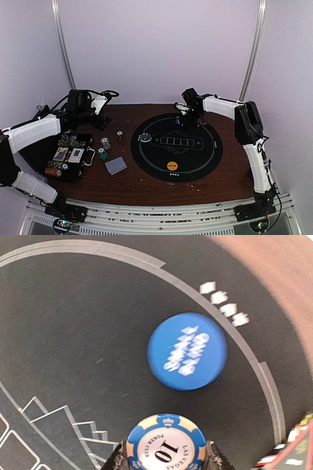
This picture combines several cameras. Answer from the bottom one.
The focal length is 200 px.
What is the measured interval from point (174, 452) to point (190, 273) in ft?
0.376

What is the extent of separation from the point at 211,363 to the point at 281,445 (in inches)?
3.78

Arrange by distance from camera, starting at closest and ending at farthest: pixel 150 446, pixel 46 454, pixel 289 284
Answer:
pixel 150 446 < pixel 46 454 < pixel 289 284

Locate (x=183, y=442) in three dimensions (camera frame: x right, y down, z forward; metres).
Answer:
(0.013, 0.043, 0.087)

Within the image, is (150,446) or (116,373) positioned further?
(116,373)

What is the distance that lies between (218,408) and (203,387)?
0.061 feet

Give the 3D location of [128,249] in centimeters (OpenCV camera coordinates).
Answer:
(-2.1, -7.5, 12.9)

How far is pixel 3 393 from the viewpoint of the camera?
11.7cm

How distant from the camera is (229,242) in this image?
0.136 meters

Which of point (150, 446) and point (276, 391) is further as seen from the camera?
point (276, 391)

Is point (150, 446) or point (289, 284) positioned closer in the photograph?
point (150, 446)

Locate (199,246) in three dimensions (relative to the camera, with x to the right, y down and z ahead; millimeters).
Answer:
(32, -80, 132)

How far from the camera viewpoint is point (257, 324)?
13.1 centimetres

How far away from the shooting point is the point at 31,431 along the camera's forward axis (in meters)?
0.117

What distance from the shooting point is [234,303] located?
0.131 metres

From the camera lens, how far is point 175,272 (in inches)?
5.10

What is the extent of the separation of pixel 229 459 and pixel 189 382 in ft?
0.228

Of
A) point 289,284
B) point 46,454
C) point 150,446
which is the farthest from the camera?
point 289,284

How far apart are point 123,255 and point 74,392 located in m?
0.101

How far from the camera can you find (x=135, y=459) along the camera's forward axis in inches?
3.02

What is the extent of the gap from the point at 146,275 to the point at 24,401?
127mm

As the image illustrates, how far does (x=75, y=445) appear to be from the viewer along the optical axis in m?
0.119

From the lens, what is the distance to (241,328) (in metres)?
0.130
